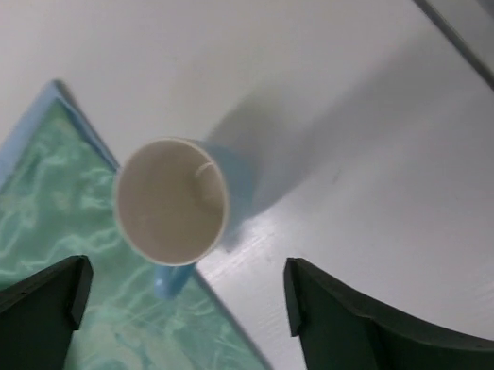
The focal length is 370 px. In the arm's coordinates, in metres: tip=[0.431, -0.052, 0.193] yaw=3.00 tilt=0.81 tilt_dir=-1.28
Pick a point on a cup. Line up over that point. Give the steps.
Cup: pixel (182, 190)
Spot straight below the gripper: (281, 212)
Gap right in the picture ≈ -0.079 m
Gap up in the picture ≈ 0.017 m
Picture right, in the arm's axes = (cos(yaw), sin(yaw)) = (cos(3.00), sin(3.00)) = (-0.990, 0.141)
Picture up, in the arm's axes = (-sin(yaw), cos(yaw)) = (-0.141, -0.990)
Move = gap right × picture right + gap up × picture up = -0.079 × (-0.990, 0.141) + 0.017 × (-0.141, -0.990) = (0.076, -0.028) m
New position = tip + move = (0.431, -0.052) + (0.076, -0.028) = (0.507, -0.080) m
Distance to move = √(0.076² + (-0.028)²) = 0.081 m
Lined up to begin with (within 0.02 m)? 0.081 ≥ 0.02, so no
